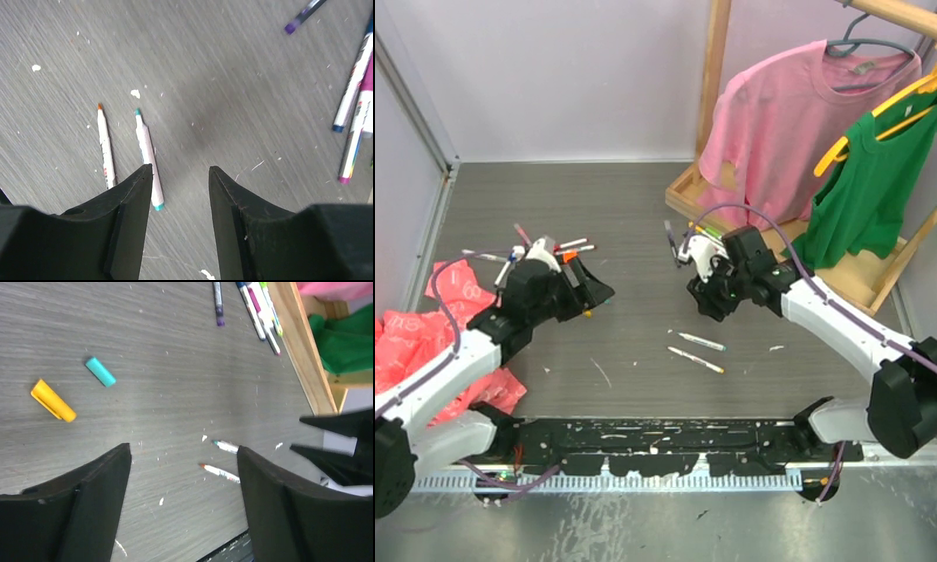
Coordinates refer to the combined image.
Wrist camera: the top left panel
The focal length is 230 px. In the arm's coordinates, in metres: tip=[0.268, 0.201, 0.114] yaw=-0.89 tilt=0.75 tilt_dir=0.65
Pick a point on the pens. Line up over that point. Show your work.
Pens: at (353, 82)
Going straight down, the gripper lands at: (179, 147)
Offset right in the picture ≈ 0.177 m
Offset up in the picture ≈ 0.068 m
Picture right, in the arm's axes = (cos(yaw), sin(yaw)) = (cos(-0.89), sin(-0.89)) = (0.629, -0.777)
Picture up, in the arm's axes = (-sin(yaw), cos(yaw)) = (0.777, 0.629)
Move = offset right · picture right + offset up · picture up = 0.177 · (0.629, -0.777) + 0.068 · (0.777, 0.629) = (0.164, -0.095) m
New position = tip + move = (0.268, 0.201) + (0.164, -0.095) = (0.432, 0.106) m
Distance to move = √(0.164² + (-0.095)²) = 0.190 m
Lined up before the move (within 0.02 m)? 0.190 ≥ 0.02, so no
